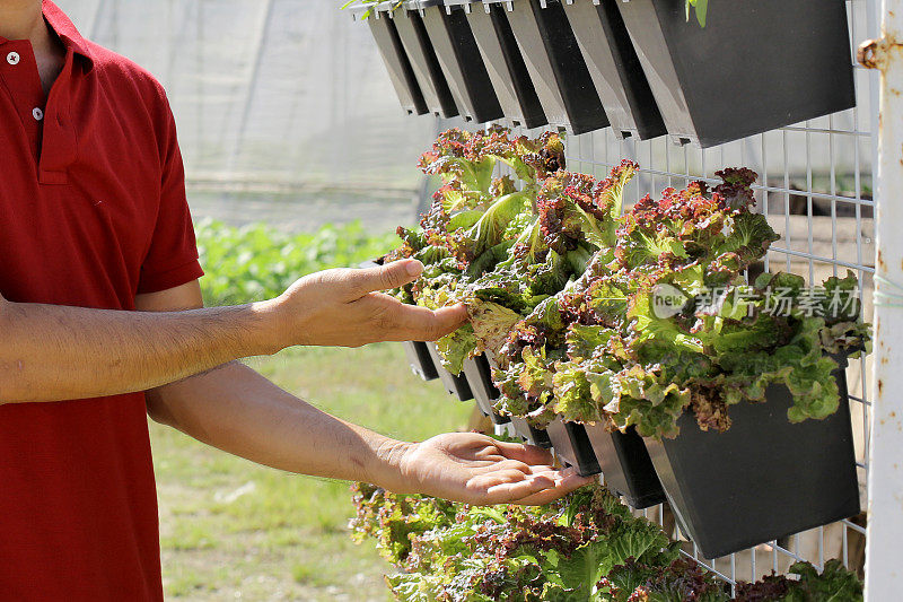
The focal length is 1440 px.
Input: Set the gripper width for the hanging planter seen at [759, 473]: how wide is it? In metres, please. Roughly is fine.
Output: 0.15 metres
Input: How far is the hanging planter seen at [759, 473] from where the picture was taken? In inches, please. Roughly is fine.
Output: 45 inches
